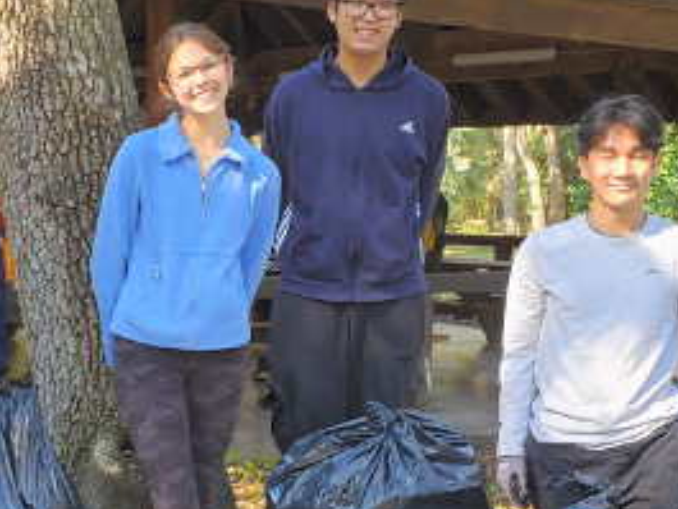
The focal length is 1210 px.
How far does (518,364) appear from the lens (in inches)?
121

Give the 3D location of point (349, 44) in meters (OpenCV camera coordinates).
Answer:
(0.02, -0.54, 3.18)

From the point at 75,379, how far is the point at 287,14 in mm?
6668

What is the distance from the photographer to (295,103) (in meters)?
3.23

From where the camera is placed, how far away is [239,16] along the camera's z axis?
999cm

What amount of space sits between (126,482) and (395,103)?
1.25 meters

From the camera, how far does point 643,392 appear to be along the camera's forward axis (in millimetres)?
2964

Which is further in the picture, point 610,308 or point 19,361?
point 19,361

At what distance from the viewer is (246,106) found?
36.2 feet

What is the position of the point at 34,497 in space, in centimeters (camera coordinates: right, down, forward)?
(-65, 52, 254)

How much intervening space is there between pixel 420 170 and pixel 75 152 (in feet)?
3.03

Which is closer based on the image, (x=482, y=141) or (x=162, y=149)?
(x=162, y=149)

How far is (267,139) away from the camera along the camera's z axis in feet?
10.7

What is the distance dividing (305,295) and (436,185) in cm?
51

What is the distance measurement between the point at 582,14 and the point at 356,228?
4.26m

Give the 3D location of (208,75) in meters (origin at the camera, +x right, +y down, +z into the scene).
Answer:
(-0.30, -0.41, 2.77)

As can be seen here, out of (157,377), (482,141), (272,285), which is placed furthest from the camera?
(482,141)

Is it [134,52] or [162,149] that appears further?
[134,52]

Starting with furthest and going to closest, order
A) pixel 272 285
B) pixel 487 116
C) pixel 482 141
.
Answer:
1. pixel 482 141
2. pixel 487 116
3. pixel 272 285

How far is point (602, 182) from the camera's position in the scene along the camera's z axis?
298 cm

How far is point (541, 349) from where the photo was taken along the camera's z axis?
3067mm

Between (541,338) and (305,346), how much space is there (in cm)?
59

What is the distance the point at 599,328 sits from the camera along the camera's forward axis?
296 centimetres
